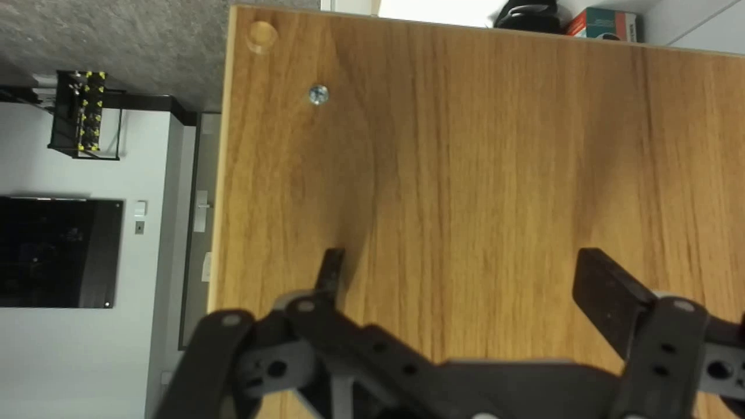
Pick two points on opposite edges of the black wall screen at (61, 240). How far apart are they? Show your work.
True size ≈ 80.6 cm
Opposite edges: (61, 307), (62, 197)
Apparent size = √((62 − 61)² + (307 − 197)²) = 110 px
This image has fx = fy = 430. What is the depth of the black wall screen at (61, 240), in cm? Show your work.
Depth = focal length × true size ÷ apparent size = 430 × 80.6 ÷ 110 = 315.1 cm
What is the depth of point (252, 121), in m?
0.16
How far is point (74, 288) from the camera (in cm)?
309.4
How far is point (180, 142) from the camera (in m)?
3.65
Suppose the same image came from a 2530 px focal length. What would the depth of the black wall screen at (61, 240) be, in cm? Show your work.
Depth = focal length × true size ÷ apparent size = 2530 × 80.6 ÷ 110 = 1853.8 cm
